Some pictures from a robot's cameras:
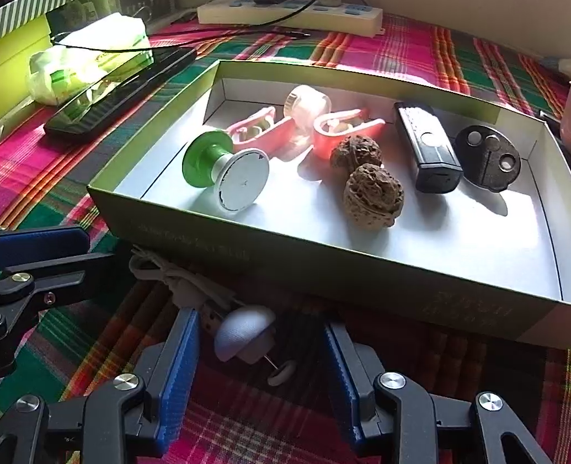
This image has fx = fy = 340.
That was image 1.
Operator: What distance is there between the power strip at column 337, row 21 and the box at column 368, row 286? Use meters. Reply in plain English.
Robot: From the power strip at column 337, row 21 to the box at column 368, row 286 it is 0.361 m.
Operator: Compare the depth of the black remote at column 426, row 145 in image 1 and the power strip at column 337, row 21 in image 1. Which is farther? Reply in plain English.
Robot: Between the black remote at column 426, row 145 in image 1 and the power strip at column 337, row 21 in image 1, the one lying at greater depth is the power strip.
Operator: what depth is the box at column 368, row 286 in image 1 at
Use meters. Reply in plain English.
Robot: The picture puts the box at column 368, row 286 in image 1 at a depth of 0.123 m.
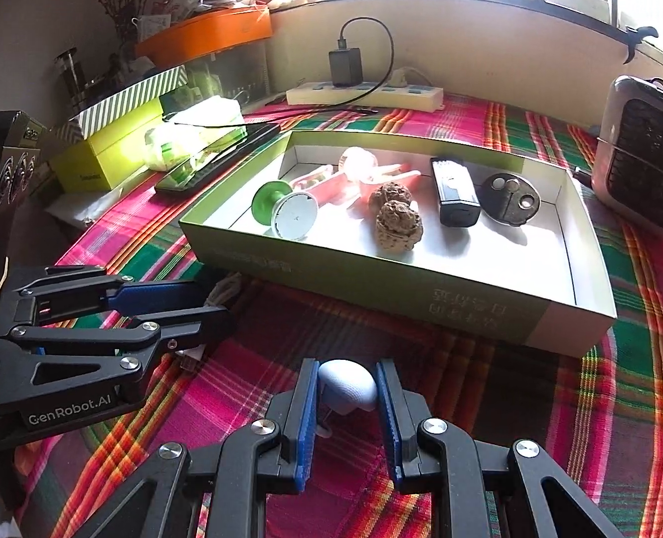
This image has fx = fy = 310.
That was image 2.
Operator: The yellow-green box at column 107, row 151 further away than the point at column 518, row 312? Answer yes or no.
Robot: yes
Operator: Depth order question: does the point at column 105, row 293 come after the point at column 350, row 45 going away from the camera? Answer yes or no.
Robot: no
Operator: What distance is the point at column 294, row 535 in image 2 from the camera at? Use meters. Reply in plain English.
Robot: Along the camera's viewing axis, the point at column 294, row 535 in image 2 is 0.084 m out.
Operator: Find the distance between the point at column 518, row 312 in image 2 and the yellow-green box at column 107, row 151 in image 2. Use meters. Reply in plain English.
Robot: Between the point at column 518, row 312 in image 2 and the yellow-green box at column 107, row 151 in image 2, the distance is 0.508 m.
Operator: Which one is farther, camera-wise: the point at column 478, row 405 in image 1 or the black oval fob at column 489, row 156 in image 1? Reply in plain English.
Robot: For the point at column 478, row 405 in image 1 versus the black oval fob at column 489, row 156 in image 1, the deeper object is the black oval fob at column 489, row 156 in image 1.
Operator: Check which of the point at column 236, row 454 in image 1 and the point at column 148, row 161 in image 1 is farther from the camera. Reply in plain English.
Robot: Looking at the point at column 236, row 454 in image 1 and the point at column 148, row 161 in image 1, the one further back is the point at column 148, row 161 in image 1.
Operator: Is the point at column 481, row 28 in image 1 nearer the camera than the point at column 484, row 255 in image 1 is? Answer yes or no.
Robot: no
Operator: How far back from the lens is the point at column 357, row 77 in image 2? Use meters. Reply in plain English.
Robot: The picture puts the point at column 357, row 77 in image 2 at a depth of 0.439 m.
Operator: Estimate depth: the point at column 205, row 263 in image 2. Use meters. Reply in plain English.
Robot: The point at column 205, row 263 in image 2 is at a depth of 0.195 m.
